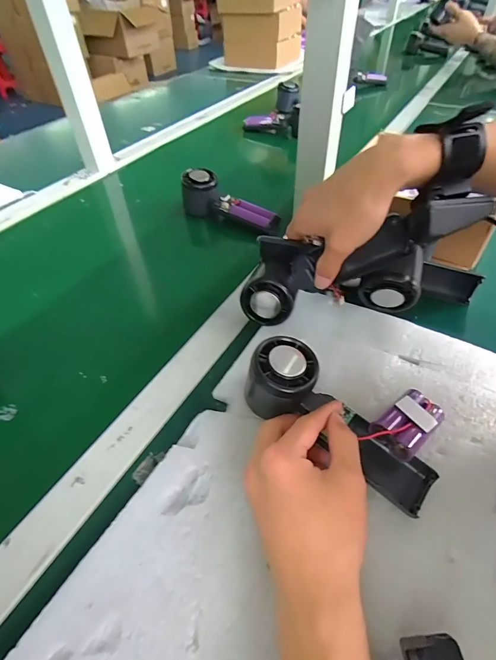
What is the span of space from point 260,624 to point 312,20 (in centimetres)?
50.2

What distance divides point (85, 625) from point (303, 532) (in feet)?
0.480

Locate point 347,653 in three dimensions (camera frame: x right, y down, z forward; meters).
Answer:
(0.048, 0.156, 0.173)

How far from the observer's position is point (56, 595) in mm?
229

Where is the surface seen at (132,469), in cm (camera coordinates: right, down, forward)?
(-9.6, 11.6, 29.8)

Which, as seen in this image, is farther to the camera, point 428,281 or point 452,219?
point 428,281

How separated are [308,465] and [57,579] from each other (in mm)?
181

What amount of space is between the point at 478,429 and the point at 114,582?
0.300 metres

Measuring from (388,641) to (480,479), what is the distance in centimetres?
13.2

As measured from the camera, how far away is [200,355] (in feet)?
1.255

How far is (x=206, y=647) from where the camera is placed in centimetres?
21.2

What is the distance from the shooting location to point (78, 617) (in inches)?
8.71

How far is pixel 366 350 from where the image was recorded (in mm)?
359

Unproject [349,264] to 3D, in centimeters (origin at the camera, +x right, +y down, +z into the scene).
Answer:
(9.8, -6.3, 34.8)

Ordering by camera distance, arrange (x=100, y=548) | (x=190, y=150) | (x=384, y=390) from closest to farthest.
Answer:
(x=100, y=548), (x=384, y=390), (x=190, y=150)

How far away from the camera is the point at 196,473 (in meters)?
0.284

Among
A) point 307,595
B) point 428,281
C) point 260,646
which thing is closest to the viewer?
point 307,595

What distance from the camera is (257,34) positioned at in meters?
1.143

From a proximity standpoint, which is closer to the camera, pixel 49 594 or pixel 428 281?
pixel 49 594

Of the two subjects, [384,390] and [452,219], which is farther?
[384,390]

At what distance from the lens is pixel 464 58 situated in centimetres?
124.8

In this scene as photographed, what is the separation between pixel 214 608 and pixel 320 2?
50.6cm

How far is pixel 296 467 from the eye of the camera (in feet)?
0.724
